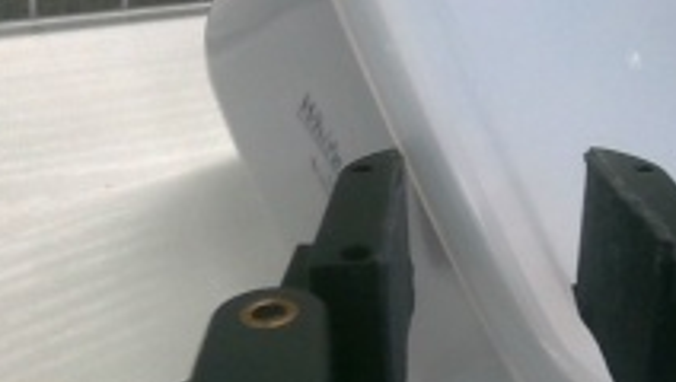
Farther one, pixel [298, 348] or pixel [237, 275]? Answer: pixel [237, 275]
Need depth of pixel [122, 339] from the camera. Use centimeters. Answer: 36 cm
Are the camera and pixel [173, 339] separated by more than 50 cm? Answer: no
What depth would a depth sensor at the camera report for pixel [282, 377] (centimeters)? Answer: 6 cm
